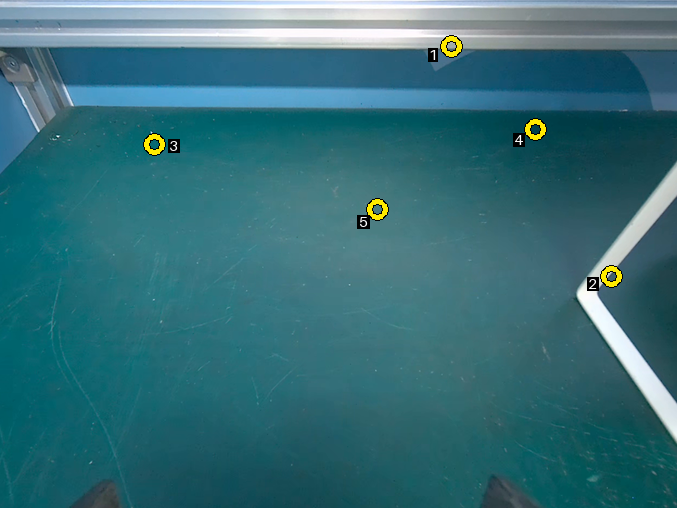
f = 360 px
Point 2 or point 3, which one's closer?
point 2
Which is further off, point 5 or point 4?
point 4
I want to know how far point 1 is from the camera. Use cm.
33.2cm
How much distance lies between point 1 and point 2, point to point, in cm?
22.0cm
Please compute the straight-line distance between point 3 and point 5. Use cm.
21.1cm
